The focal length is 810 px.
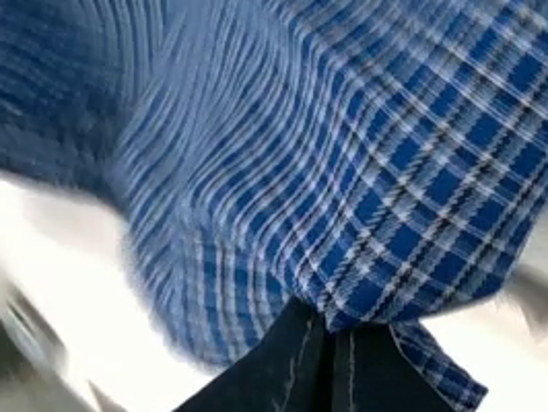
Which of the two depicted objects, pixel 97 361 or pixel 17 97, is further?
pixel 97 361

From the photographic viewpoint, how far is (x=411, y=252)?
12.6cm

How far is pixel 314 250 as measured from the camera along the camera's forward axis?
0.447ft

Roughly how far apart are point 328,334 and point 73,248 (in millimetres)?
580

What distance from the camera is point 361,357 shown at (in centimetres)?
10.1

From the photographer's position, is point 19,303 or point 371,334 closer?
point 371,334

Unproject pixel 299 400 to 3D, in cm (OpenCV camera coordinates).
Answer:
(0.3, 2.1, 8.9)

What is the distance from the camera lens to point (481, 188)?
0.127 metres

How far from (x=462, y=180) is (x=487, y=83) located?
0.055 ft

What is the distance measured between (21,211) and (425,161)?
0.635m

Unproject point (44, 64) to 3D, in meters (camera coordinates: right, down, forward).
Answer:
(-0.077, -0.048, 0.284)

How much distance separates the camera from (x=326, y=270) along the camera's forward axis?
0.429 feet

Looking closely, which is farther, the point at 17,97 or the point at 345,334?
the point at 17,97

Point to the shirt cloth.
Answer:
(373, 118)

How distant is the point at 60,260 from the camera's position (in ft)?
2.369

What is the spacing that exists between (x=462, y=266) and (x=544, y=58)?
0.120 feet

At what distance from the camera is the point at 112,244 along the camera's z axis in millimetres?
589

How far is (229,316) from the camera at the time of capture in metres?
0.167
